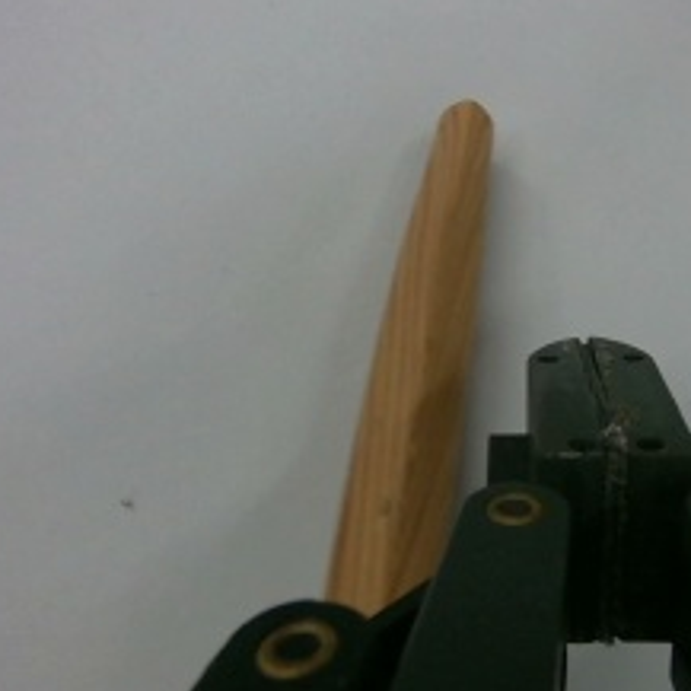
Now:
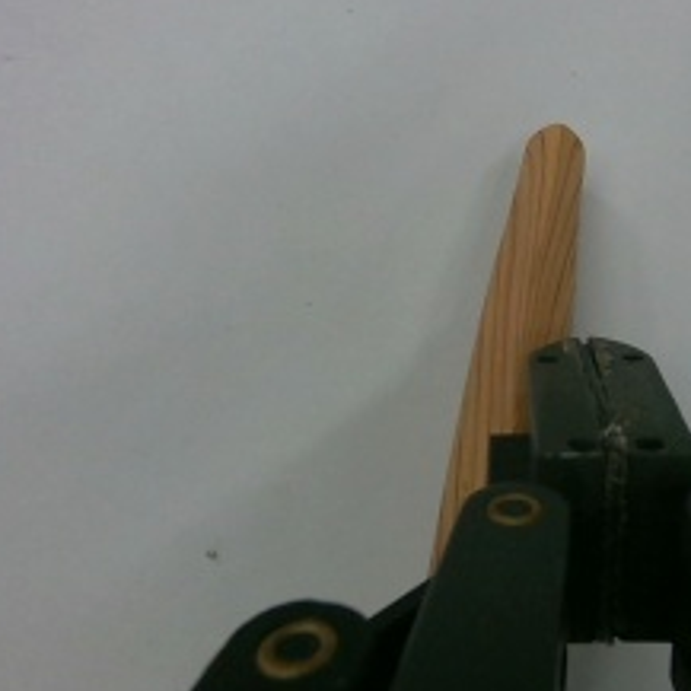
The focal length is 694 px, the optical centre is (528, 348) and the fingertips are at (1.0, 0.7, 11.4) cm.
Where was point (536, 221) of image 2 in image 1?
[441, 186]
